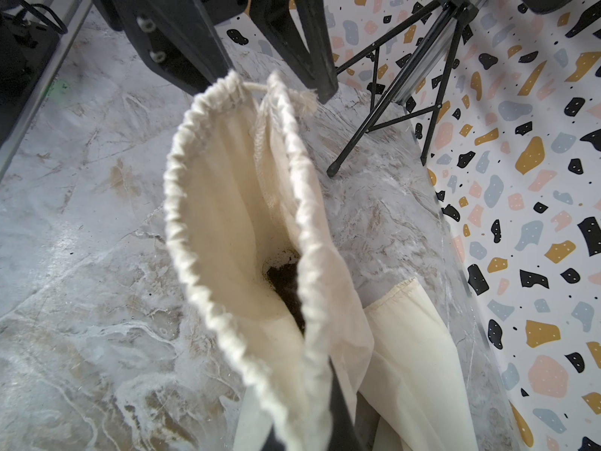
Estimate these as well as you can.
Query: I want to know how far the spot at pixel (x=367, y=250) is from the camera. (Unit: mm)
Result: 439 millimeters.
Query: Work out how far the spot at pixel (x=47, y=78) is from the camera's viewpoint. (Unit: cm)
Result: 36.2 centimeters.
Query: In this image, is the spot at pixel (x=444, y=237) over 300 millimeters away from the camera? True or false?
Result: True.
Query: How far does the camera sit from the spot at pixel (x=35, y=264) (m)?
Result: 0.273 meters.
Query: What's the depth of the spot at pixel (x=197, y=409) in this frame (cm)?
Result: 26.9 centimeters.
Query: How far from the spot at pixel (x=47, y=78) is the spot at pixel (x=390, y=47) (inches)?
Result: 27.2 inches.
